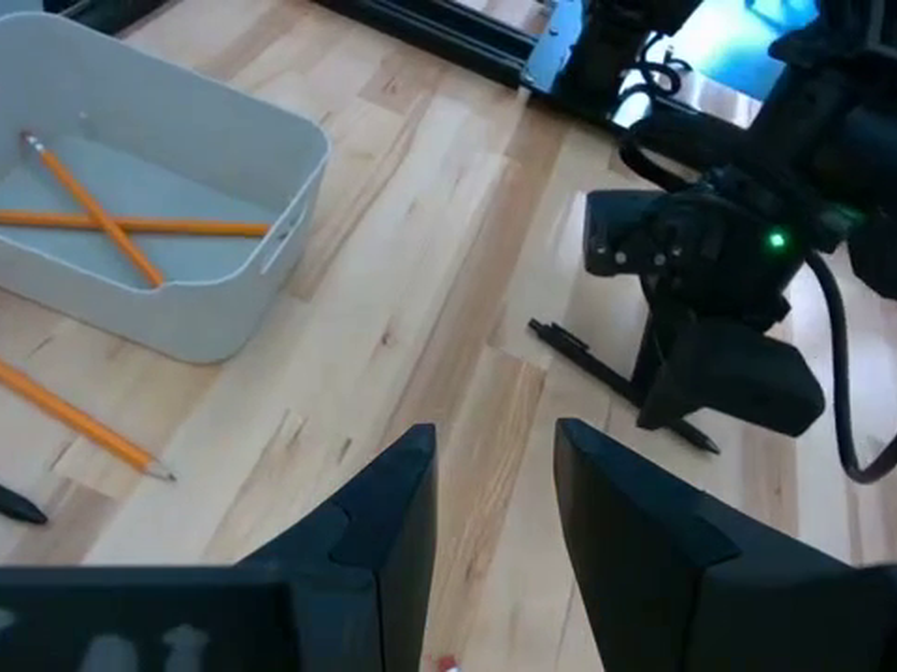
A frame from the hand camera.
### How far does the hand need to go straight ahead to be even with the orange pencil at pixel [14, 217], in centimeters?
25.0

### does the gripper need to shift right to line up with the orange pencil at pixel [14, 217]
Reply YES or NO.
NO.

